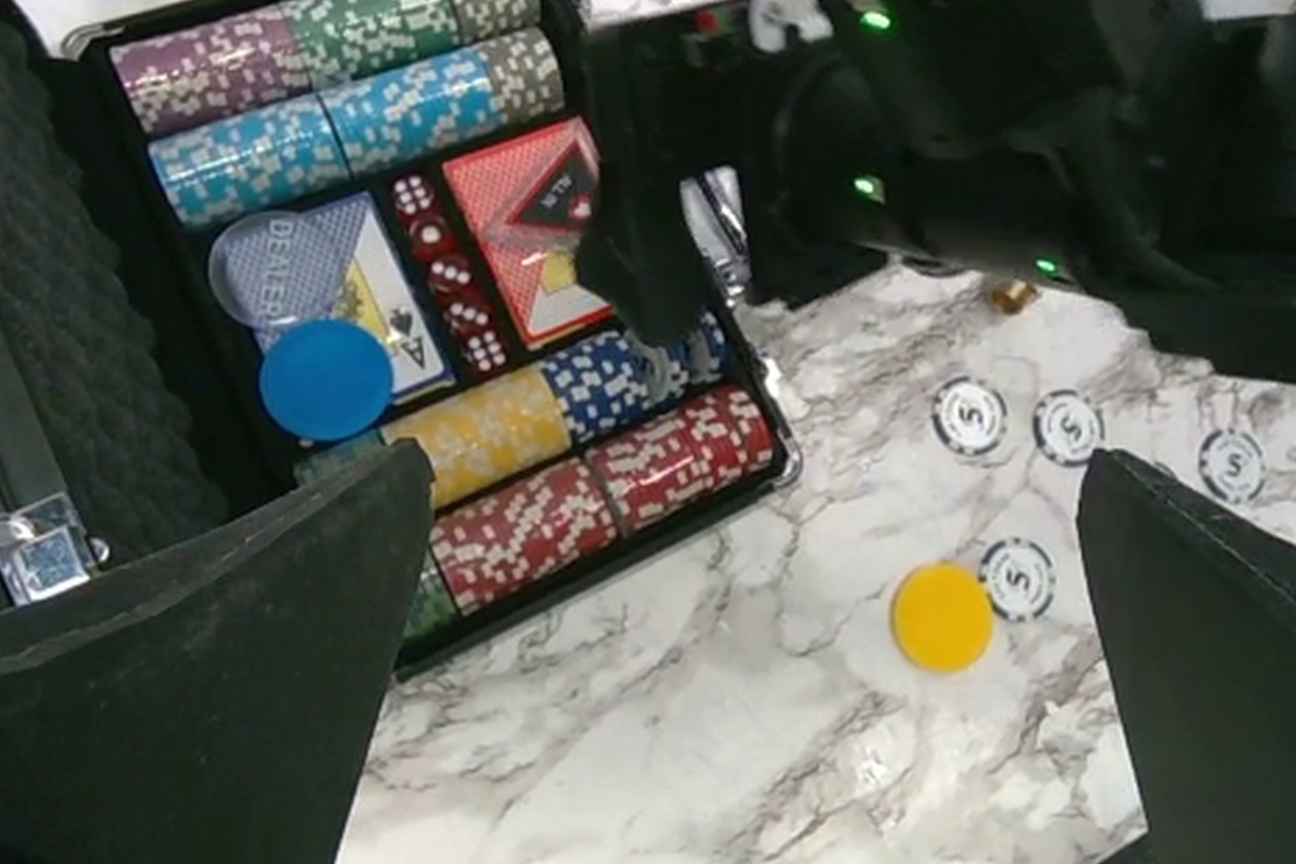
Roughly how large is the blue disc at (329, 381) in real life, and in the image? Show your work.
Physical size ≈ 4.9 cm
Edge pixels: (260, 381), (391, 381)
Size in the image = 391 - 260 = 131 px
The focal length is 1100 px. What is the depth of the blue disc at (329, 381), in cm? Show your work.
Distance = focal length * physical size / size in the image = 1100 * 4.9 / 131 = 41.1 cm
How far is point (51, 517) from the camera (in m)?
0.213
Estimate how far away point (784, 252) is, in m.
0.341
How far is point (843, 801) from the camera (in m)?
0.485
